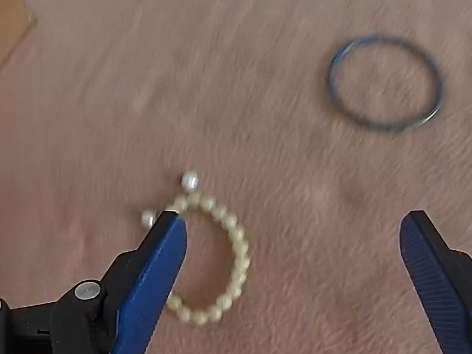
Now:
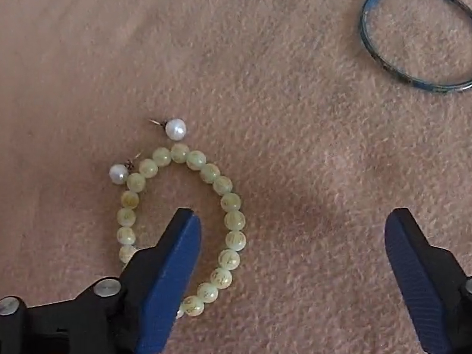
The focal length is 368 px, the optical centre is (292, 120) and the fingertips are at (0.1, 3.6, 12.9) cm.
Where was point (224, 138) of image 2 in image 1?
[228, 183]
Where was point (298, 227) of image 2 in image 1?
[289, 247]
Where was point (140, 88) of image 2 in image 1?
[158, 149]
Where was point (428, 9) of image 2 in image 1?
[387, 58]
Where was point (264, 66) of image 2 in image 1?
[254, 123]
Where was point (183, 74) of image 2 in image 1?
[192, 135]
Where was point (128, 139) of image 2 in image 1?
[153, 191]
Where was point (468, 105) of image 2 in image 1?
[423, 137]
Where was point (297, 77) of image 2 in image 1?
[281, 130]
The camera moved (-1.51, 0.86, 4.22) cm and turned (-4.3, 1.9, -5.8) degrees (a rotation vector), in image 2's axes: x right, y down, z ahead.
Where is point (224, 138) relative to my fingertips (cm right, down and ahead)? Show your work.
Same point in image 1: (228, 183)
Lens distortion: too large to triangulate
Depth ≈ 14.7 cm
Right of the camera = (x - centre x) · depth / focal length = (224 - 292) · 14.7 / 368 = -2.7 cm
Down from the camera = (y - centre y) · depth / focal length = (138 - 120) · 14.7 / 368 = 0.7 cm
From the fingertips = (right, down, depth) - fingertips = (-2.7, 0.7, 14.7) - (0.1, 3.6, 12.9) = (-2.8, -2.9, 1.8) cm
Would closing now pinch that exact spot? no
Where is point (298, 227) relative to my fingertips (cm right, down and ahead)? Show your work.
Same point in image 1: (289, 247)
Lens distortion: small
Without the rotation = (289, 247) rotated by (4.3, -1.9, 5.8) degrees = (266, 215)
Parallax in x = 266 - 298 = -32 px
Pixels from centre = 266 - 292 = -26 px
Depth = (focal length · move right - pixels from centre · move ahead) / parallax = (368 · (-1.51) - (-26) · 4.22) / (-32) = (-555.68 - (-109.72)) / (-32) = -445.96 / (-32) = 13.9 cm
Right of the camera ≈ 0.2 cm
Down from the camera ≈ 4.2 cm
From the fingertips = (right, down, depth) - fingertips = (0.2, 4.2, 13.9) - (0.1, 3.6, 12.9) = (0.1, 0.6, 1.0) cm
Would closing now pinch that exact spot? maybe
